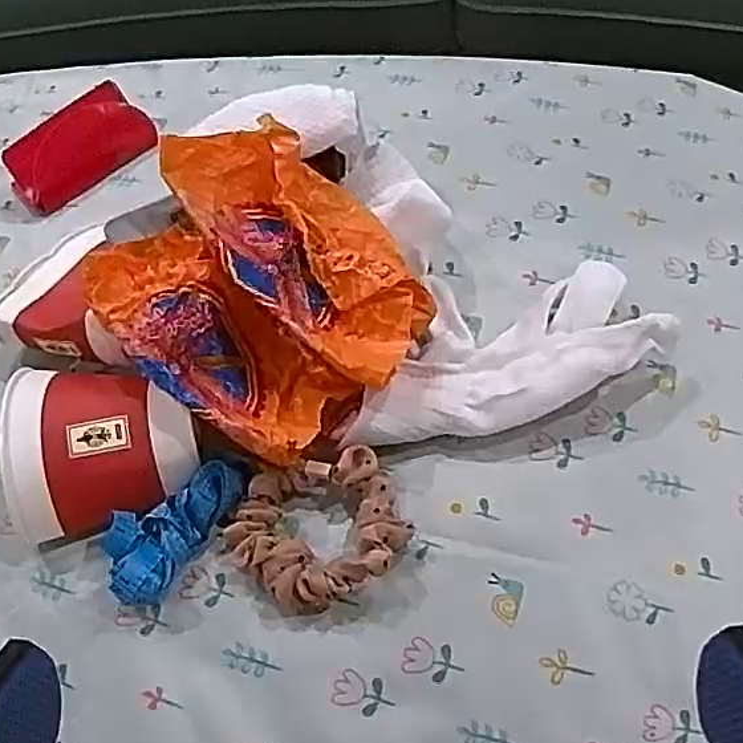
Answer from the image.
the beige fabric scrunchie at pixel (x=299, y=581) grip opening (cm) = 7
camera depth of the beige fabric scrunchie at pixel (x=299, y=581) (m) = 0.31
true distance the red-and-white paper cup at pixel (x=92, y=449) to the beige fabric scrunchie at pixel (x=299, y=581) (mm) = 104
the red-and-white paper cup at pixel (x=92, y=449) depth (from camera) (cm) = 33
